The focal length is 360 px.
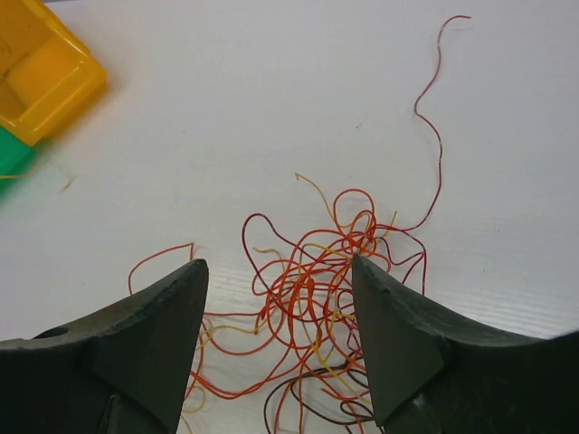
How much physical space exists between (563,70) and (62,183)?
19.89 inches

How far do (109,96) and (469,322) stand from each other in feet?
1.525

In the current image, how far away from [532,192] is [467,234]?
60 mm

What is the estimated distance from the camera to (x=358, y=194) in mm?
309

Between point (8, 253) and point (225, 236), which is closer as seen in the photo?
point (225, 236)

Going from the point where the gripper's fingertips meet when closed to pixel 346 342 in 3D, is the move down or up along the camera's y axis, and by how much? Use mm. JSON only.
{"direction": "down", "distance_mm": 75}

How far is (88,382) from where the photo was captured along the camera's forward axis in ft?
0.206

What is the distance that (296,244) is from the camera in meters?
0.309

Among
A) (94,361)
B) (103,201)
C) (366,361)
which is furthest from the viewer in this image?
(103,201)

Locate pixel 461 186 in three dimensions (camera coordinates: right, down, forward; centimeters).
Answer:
(13.8, -2.7, 28.9)

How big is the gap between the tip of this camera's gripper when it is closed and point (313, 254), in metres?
0.155

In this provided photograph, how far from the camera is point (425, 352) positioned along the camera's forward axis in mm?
68

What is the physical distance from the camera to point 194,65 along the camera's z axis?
1.332 ft

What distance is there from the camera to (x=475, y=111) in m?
0.305

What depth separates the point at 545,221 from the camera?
266mm

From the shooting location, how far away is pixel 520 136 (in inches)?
11.37

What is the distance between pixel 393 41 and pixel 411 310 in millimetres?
333

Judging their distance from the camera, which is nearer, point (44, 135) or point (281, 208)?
point (281, 208)

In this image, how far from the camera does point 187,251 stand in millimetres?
334

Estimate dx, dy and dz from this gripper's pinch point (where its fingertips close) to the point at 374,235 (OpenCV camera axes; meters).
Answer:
(0.074, -0.006, 0.145)

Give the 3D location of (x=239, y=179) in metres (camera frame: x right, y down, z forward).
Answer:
(-0.050, -0.038, 0.344)

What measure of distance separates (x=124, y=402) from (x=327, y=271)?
0.228 m

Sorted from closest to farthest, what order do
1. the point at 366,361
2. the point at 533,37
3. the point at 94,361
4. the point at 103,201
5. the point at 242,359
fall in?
the point at 94,361
the point at 366,361
the point at 242,359
the point at 533,37
the point at 103,201

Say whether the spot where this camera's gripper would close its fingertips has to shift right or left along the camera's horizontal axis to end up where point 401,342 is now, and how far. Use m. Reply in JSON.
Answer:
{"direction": "right", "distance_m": 0.031}

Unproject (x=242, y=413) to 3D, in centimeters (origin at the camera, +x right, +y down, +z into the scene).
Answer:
(-3.9, 15.2, 27.8)

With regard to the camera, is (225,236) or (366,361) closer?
(366,361)

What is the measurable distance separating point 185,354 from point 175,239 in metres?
0.238
